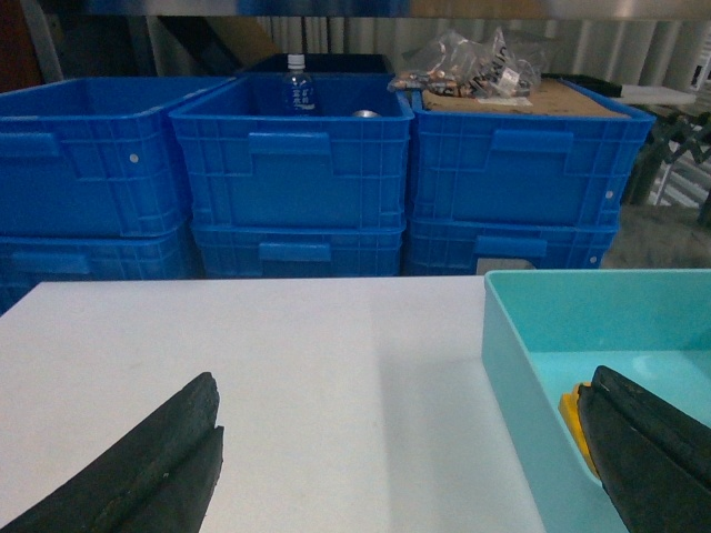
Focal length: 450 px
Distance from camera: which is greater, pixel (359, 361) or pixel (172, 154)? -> pixel (172, 154)
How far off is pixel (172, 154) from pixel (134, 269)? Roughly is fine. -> 167 millimetres
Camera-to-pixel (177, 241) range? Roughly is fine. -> 636 millimetres
